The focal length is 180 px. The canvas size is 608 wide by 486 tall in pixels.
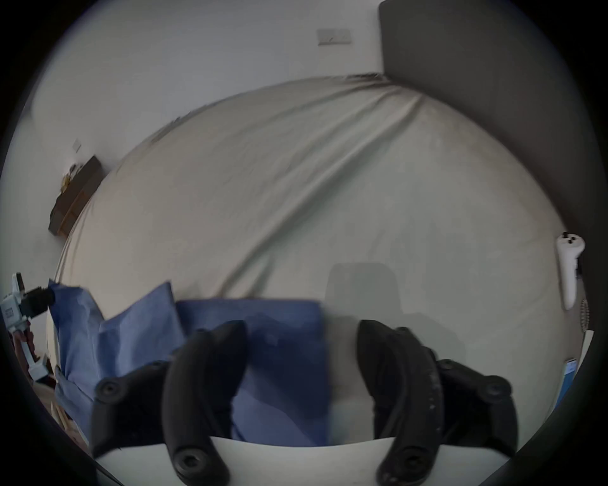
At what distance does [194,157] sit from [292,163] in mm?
210

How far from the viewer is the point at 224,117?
15.12 inches

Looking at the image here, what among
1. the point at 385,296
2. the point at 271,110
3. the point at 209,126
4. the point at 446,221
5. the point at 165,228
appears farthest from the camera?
the point at 209,126

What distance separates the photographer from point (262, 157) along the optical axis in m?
0.211

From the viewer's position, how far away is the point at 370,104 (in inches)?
11.35

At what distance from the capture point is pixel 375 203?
0.145 meters

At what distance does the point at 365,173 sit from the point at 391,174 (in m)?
0.029

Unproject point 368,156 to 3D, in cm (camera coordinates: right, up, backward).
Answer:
(7.3, 10.0, -18.3)

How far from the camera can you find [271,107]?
0.352 m

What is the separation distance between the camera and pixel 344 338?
0.312ft

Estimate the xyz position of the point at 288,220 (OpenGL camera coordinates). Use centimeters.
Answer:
(-1.3, 1.9, -14.7)

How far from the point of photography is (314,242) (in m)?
0.133

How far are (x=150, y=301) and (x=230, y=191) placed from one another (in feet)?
0.458

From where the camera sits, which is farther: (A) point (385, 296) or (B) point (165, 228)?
(B) point (165, 228)

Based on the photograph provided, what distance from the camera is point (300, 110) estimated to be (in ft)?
0.986

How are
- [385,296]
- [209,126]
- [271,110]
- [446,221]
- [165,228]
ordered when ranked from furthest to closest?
[209,126] → [271,110] → [165,228] → [446,221] → [385,296]

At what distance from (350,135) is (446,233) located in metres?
0.179

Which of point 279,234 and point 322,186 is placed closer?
point 279,234

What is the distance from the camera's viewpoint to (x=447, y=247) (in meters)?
0.112

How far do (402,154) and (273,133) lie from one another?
0.639ft

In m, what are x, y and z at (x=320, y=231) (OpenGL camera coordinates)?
(0.012, 0.009, -0.138)

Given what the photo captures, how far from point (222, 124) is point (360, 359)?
499mm

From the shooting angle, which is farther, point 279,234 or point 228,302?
point 279,234
